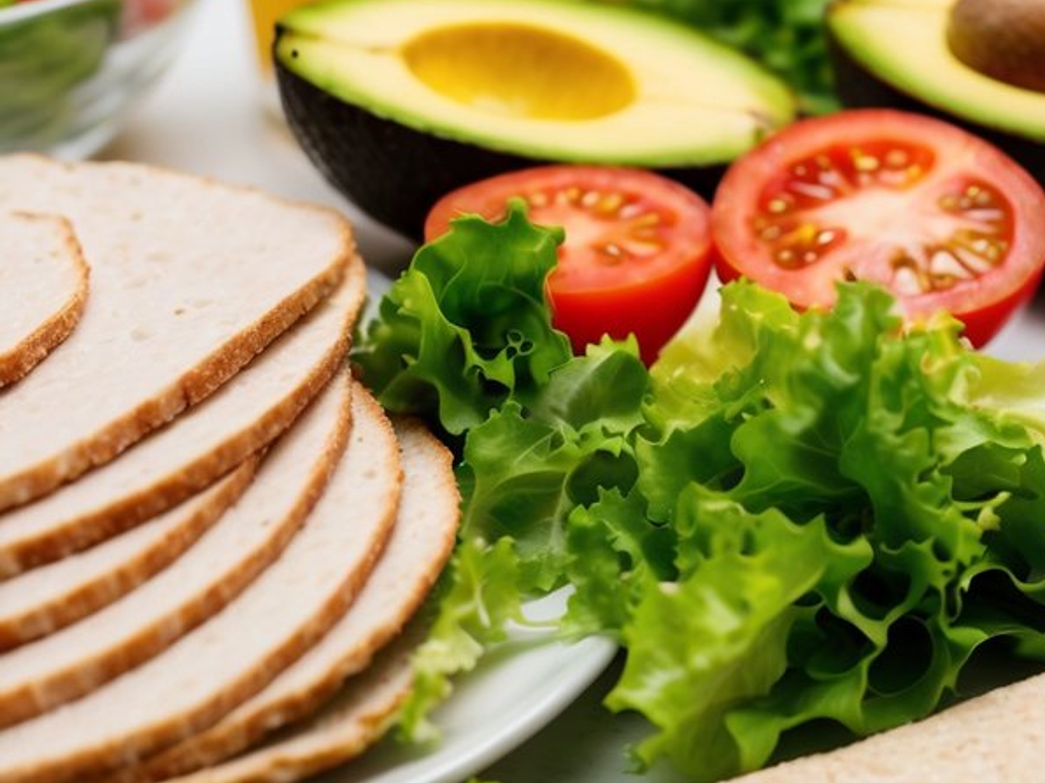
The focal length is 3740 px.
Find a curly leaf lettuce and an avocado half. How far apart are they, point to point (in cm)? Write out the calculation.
Curly leaf lettuce: at (798, 501), depth ≈ 63.0 cm
Avocado half: at (507, 93), depth ≈ 77.6 cm
Gap across the image ≈ 9.6 cm
Depth gap = 77.6 - 63.0 = 14.6 cm
Total distance = sqrt(gap across the image^2 + depth gap^2) = sqrt(9.6^2 + 14.6^2) = 17.5 cm
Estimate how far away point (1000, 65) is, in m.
0.75
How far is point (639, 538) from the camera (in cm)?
63.4
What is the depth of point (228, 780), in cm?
57.7
